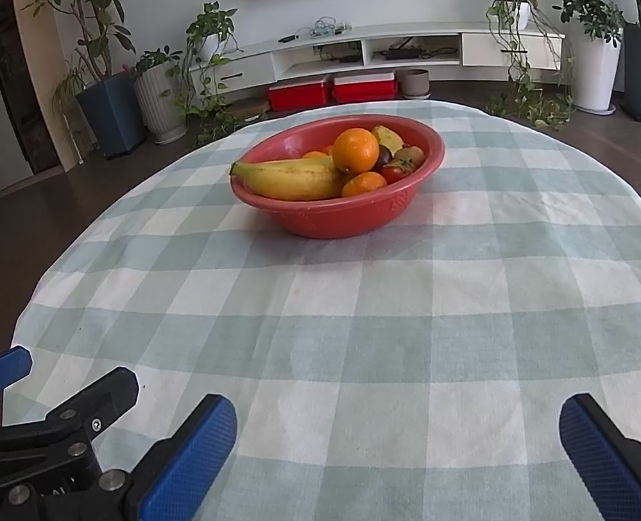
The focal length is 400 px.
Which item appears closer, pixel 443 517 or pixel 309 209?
pixel 443 517

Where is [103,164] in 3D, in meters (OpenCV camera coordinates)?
(-1.567, -0.686, 2.439)

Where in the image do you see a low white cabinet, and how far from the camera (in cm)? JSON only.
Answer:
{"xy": [383, 48], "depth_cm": 197.7}

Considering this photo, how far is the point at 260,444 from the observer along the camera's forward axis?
0.674 ft

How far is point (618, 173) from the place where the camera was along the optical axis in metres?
1.190

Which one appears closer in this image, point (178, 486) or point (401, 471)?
point (178, 486)

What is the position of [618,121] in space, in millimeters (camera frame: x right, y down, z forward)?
(1520, -780, 1538)

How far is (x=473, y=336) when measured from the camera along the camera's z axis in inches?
9.06

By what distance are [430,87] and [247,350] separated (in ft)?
7.302

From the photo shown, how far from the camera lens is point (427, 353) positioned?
9.03 inches

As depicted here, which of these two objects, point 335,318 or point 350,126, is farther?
point 350,126

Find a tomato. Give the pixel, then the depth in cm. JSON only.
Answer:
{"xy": [394, 173], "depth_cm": 31.1}

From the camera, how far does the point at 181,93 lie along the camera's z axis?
212.9cm

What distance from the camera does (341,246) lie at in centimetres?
32.8

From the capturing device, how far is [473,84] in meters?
2.051

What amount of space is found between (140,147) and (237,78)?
922 millimetres

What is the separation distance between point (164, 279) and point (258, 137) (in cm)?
31.7

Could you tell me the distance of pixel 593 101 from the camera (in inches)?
62.70

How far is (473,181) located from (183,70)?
7.246ft
